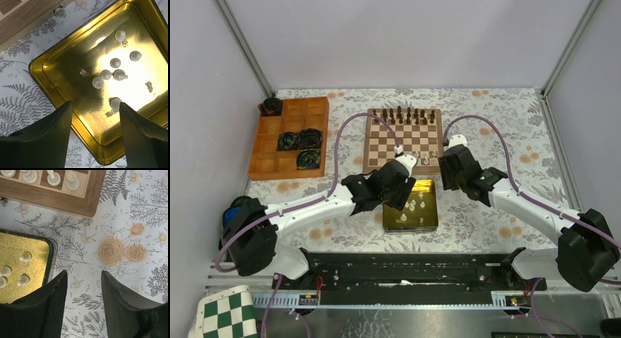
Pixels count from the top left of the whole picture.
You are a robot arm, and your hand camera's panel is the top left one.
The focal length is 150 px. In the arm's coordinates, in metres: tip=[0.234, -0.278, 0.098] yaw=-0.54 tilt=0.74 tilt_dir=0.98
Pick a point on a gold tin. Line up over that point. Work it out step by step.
Gold tin: pixel (37, 66)
Spot straight below the gripper: (94, 90)
Error right in the picture ≈ -0.078 m
Error up in the picture ≈ 0.037 m
Picture right, in the arm's axes = (cos(yaw), sin(yaw)) = (cos(-0.54), sin(-0.54)) = (0.858, -0.514)
Picture up, in the arm's axes = (-sin(yaw), cos(yaw)) = (0.514, 0.858)
Move = error right × picture right + error up × picture up = -0.078 × (0.858, -0.514) + 0.037 × (0.514, 0.858) = (-0.048, 0.072) m
New position = tip + move = (0.234, -0.278) + (-0.048, 0.072) = (0.186, -0.206) m
Distance to move = √((-0.048)² + 0.072²) = 0.087 m
Lined up already (within 0.02 m)? 0.087 ≥ 0.02, so no
